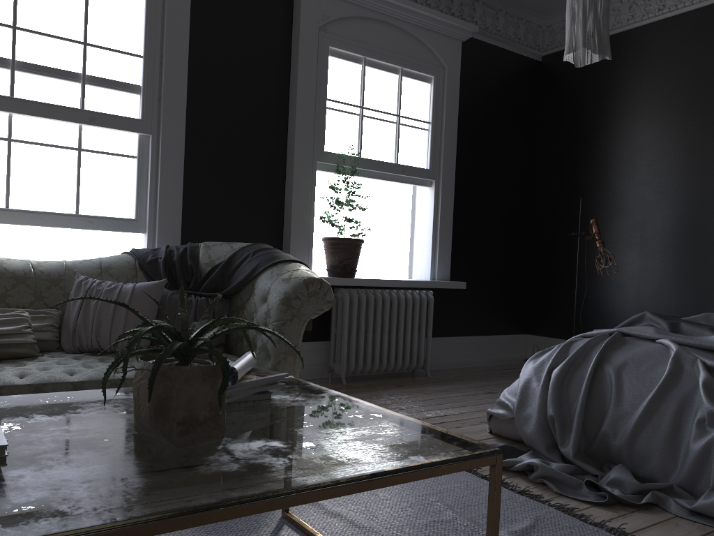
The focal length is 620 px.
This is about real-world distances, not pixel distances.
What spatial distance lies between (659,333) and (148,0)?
4086 mm

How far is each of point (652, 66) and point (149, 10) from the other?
4.63 metres

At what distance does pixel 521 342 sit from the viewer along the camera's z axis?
708cm

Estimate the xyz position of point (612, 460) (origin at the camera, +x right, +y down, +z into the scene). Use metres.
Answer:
(1.29, 0.91, 3.11)

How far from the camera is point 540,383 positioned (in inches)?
138

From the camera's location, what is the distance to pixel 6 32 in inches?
157

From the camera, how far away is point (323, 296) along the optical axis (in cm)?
356

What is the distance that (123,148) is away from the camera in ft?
14.7

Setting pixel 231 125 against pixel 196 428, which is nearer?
pixel 196 428

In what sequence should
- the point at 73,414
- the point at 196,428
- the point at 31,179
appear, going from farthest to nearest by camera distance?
the point at 31,179 → the point at 73,414 → the point at 196,428

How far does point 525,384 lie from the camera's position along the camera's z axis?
11.7 ft

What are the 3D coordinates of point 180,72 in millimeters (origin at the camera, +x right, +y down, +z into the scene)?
(-1310, -1536, 4583)

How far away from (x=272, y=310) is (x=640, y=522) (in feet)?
6.81

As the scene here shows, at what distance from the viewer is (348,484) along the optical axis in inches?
50.7

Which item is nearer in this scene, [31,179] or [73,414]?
[73,414]

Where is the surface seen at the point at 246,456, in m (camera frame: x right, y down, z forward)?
(-0.25, 0.40, 1.40)

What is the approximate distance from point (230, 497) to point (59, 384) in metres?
2.01

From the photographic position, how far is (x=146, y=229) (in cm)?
456

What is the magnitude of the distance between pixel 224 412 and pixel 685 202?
216 inches

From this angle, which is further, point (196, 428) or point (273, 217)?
point (273, 217)

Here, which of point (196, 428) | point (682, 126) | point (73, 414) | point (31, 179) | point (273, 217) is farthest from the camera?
point (682, 126)

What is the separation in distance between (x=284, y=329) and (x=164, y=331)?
198 centimetres

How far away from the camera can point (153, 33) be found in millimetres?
4490
